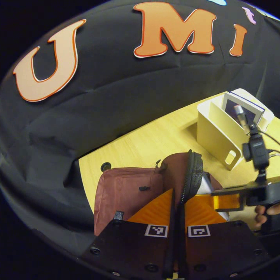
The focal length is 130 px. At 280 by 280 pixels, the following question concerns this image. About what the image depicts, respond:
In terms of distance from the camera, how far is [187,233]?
54mm

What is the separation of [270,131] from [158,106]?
615 millimetres

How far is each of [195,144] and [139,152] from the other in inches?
9.58

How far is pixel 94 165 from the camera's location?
0.550 m

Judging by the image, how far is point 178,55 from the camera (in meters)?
0.359

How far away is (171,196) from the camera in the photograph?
11.7cm

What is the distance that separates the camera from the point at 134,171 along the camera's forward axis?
1.212ft

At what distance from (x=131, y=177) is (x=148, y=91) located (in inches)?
14.59

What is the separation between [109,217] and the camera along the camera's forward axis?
0.284 m

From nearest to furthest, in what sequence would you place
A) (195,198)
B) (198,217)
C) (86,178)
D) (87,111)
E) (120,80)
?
(198,217)
(195,198)
(120,80)
(87,111)
(86,178)

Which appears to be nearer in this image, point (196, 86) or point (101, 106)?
point (101, 106)

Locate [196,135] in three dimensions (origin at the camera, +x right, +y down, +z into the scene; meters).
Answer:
(0.252, -0.022, 0.517)

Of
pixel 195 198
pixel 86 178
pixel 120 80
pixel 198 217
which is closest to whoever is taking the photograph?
pixel 198 217

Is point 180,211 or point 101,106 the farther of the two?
point 101,106

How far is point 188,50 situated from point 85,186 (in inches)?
29.85

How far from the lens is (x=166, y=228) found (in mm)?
62

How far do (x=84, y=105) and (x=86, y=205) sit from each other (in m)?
0.468

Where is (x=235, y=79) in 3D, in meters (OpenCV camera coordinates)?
(0.580, -0.471, 0.535)

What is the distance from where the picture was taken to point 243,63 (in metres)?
0.423

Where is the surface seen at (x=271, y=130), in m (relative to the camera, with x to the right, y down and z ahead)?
(0.668, -0.069, 0.369)

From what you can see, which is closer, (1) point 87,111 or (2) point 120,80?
(2) point 120,80

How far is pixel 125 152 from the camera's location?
0.558 m

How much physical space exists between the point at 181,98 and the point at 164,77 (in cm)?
19.6
